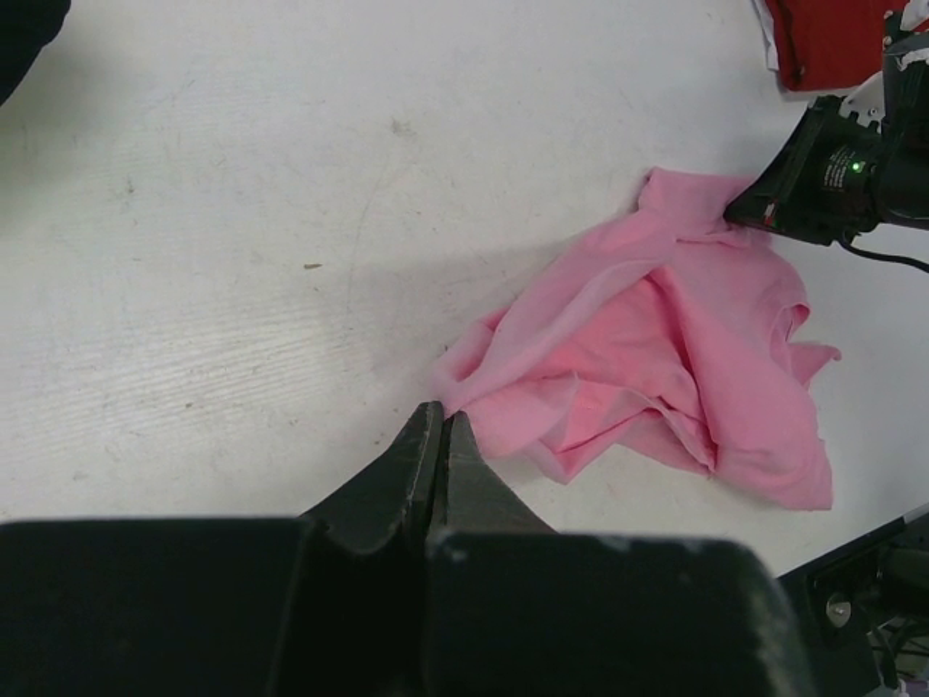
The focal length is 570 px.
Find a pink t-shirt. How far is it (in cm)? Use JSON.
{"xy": [653, 363], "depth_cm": 43.8}
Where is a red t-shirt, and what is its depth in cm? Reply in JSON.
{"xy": [835, 37], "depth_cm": 56.3}
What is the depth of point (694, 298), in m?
0.446
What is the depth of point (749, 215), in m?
0.461
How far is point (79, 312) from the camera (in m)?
0.352
